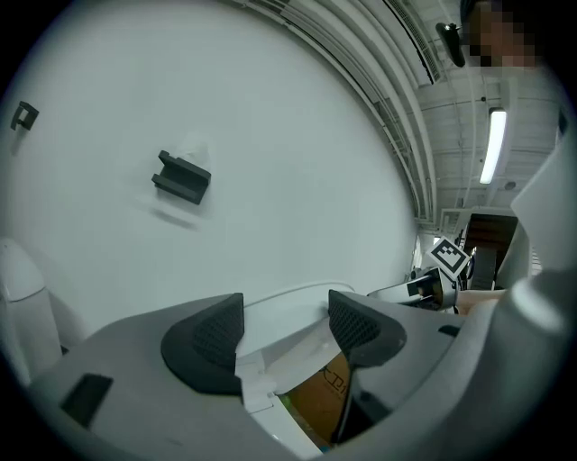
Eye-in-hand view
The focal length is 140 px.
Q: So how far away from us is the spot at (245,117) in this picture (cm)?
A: ~47.5 cm
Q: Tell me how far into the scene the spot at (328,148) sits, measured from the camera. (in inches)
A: ~29.5 in
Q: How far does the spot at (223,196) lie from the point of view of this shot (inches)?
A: ~18.5 in
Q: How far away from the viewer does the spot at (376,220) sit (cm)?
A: ~116.9 cm
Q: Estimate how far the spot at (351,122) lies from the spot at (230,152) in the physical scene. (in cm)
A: ~104.3 cm
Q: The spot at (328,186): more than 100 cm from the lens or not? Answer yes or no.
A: no
